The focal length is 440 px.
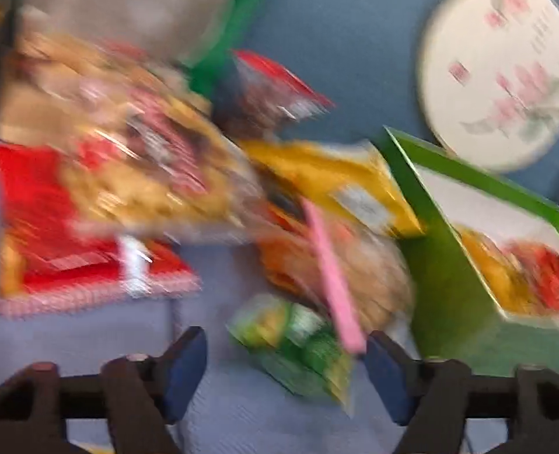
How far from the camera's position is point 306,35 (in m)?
0.326

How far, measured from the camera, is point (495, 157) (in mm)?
413

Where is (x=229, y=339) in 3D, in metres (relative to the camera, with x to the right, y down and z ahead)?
(-0.024, 0.053, 0.201)

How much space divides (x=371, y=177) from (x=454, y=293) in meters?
0.086

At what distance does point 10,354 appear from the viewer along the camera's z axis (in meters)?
0.140

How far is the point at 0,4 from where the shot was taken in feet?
0.684

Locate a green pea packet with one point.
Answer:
(299, 346)

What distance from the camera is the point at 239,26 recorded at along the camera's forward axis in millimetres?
280

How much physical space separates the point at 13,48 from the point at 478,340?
1.103 ft

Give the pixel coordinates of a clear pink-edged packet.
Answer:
(369, 268)

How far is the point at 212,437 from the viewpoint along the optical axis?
0.516ft

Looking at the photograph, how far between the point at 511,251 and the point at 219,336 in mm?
280

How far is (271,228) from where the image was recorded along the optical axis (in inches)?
8.69

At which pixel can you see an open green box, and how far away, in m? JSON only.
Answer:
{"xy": [451, 279], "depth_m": 0.249}

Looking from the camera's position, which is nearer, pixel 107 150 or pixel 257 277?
pixel 107 150

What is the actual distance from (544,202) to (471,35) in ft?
0.725

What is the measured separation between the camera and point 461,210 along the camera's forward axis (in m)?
0.429

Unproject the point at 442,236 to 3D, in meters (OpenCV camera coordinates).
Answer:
(0.103, 0.005, 0.265)

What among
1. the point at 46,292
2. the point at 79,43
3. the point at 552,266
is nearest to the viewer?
the point at 46,292

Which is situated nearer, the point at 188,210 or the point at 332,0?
the point at 188,210
